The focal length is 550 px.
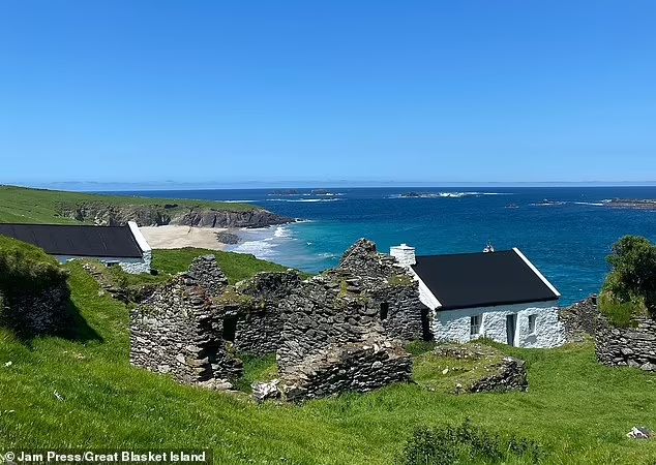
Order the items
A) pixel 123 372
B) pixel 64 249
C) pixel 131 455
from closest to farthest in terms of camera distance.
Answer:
pixel 131 455
pixel 123 372
pixel 64 249

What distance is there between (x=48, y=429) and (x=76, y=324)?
17446 mm

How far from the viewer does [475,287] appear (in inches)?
1511

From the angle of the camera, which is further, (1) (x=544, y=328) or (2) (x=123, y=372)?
(1) (x=544, y=328)

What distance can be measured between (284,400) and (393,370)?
378 cm

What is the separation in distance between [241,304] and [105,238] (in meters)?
31.6

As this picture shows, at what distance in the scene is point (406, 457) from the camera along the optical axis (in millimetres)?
10523

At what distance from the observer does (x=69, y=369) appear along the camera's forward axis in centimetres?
1177

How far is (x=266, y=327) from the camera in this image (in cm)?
2428

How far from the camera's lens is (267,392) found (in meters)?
15.1

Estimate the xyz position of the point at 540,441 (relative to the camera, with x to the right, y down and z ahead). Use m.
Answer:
(4.74, 4.67, 12.34)

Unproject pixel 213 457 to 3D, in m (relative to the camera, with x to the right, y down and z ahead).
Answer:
(-1.75, 3.45, 8.50)

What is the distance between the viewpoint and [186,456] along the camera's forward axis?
8.21m

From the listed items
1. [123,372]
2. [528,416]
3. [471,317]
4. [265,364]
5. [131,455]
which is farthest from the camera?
[471,317]

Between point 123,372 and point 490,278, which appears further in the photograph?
point 490,278

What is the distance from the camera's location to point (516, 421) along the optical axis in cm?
1504

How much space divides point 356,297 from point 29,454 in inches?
485

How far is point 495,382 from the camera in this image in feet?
64.6

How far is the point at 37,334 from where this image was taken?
69.9 feet

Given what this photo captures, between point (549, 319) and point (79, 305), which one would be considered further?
point (549, 319)

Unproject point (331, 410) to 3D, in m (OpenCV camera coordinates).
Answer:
(0.10, 4.76, 14.77)

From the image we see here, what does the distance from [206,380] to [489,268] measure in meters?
29.4

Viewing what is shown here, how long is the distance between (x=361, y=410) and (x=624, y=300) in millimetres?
16959
